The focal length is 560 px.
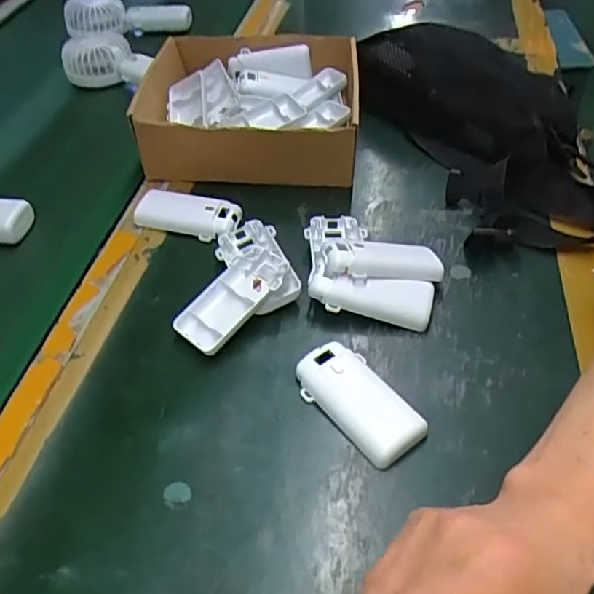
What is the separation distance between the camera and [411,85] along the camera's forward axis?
60.0 centimetres

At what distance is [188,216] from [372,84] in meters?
0.266

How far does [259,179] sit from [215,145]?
56mm

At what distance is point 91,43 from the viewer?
74.7 centimetres

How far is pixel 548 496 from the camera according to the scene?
0.885 feet

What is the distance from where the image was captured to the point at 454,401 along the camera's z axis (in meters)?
0.380

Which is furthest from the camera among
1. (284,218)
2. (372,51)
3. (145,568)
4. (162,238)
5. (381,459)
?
(372,51)

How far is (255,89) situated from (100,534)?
1.561ft

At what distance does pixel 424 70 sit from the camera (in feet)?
1.957

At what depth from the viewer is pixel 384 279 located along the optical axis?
43.1 cm

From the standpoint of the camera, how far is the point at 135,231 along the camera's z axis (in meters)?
0.519

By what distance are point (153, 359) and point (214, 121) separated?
0.279 meters

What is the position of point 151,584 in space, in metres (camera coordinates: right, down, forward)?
(-0.080, 0.157, 0.309)

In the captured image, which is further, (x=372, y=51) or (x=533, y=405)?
(x=372, y=51)

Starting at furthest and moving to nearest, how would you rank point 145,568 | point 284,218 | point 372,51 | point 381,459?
1. point 372,51
2. point 284,218
3. point 381,459
4. point 145,568

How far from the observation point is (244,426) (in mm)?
372

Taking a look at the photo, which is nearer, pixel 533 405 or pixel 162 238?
pixel 533 405

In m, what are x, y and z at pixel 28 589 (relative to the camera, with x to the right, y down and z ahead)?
(-0.147, 0.160, 0.309)

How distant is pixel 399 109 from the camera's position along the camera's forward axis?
616mm

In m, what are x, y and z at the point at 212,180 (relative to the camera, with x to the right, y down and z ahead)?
(-0.085, -0.117, 0.567)

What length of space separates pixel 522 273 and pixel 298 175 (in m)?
0.226

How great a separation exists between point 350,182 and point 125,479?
344 millimetres

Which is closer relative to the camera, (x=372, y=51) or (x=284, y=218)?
(x=284, y=218)
